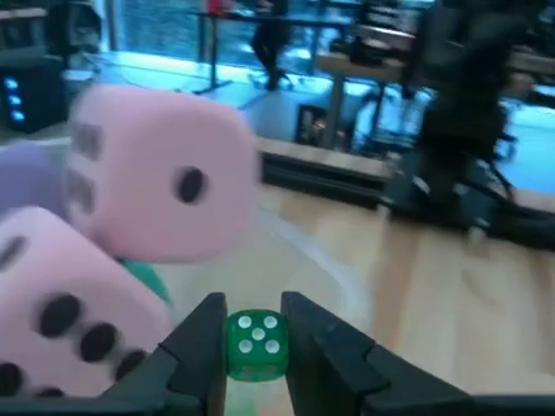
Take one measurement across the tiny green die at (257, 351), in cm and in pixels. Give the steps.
Actual size ~ 1.6 cm
Opposite edges: (257, 310), (257, 381)
Size in pixels = 381 - 310 = 71 px
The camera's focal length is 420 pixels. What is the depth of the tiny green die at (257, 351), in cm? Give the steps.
Distance = focal length * actual size / size in pixels = 420 * 1.6 / 71 = 9.5 cm
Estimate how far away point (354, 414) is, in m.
0.060
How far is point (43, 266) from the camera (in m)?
0.148
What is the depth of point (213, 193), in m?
0.202
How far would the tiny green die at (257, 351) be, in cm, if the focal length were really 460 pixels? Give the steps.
Distance = focal length * actual size / size in pixels = 460 * 1.6 / 71 = 10.4 cm
